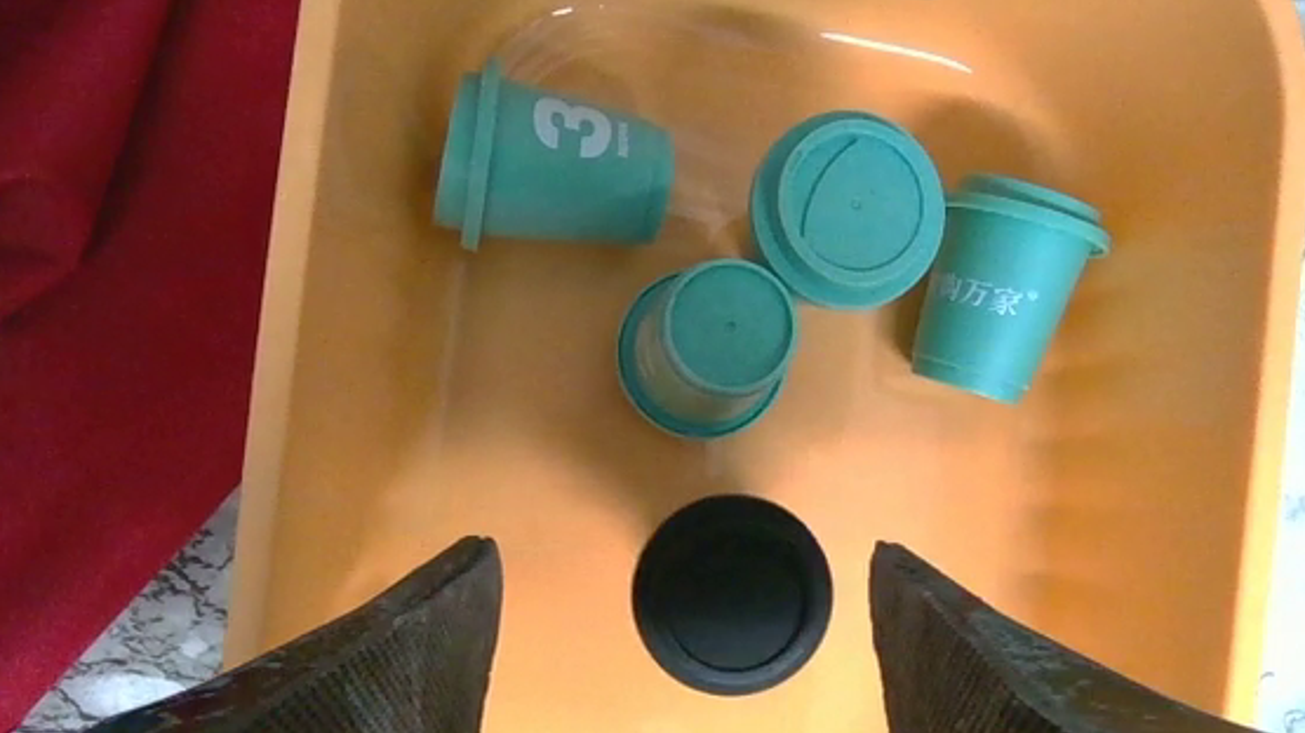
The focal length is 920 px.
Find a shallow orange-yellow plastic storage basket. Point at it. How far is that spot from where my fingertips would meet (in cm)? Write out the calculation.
Where the fingertips would meet: at (654, 560), depth ≈ 15.0 cm
Shallow orange-yellow plastic storage basket: at (1071, 590), depth ≈ 19.4 cm
Forward = object depth - fingertip depth = 19.4 - 15.0 = 4.4 cm
Right of the fingertips ≈ 8.6 cm
Down from the fingertips ≈ 1.2 cm
Total distance = sqrt(forward^2 + right^2 + down^2) = sqrt(4.4^2 + 8.6^2 + 1.2^2) = 9.7 cm
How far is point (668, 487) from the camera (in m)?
0.202
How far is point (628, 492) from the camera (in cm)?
20.1
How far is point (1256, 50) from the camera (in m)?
0.154
